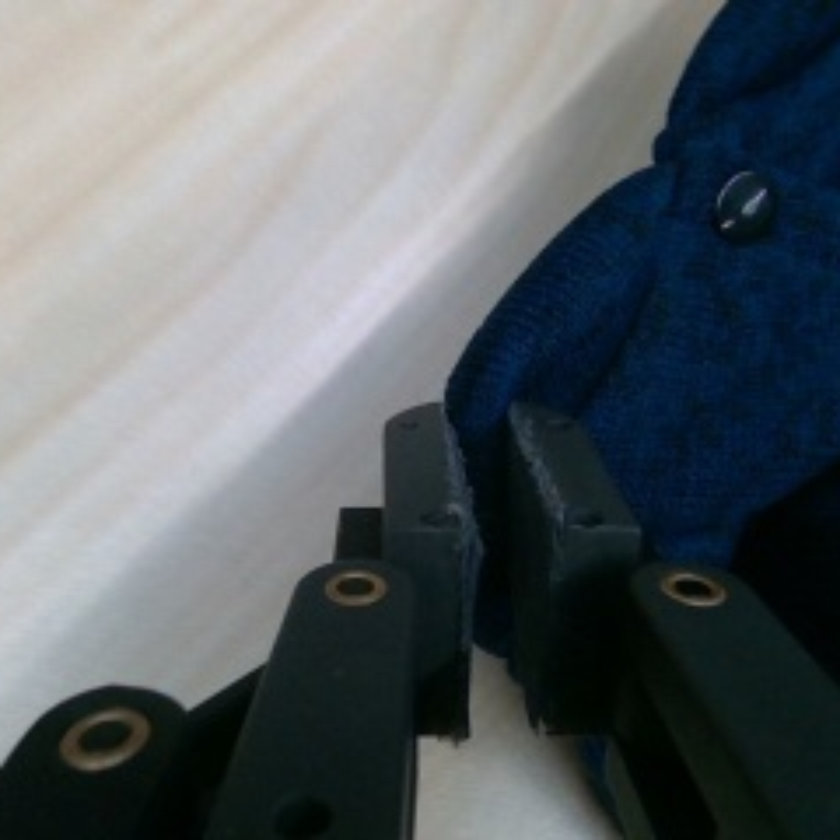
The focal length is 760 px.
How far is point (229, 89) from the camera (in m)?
0.19
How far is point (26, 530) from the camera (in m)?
0.15
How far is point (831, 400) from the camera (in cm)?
11.5
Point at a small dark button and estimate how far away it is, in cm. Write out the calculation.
Position in the image: (740, 201)
Edges: (745, 173), (745, 239)
Apparent size = 239 − 173 = 66 px
Actual size ≈ 1.0 cm
Depth = focal length × actual size ÷ apparent size = 760 × 1.0 ÷ 66 = 11.5 cm
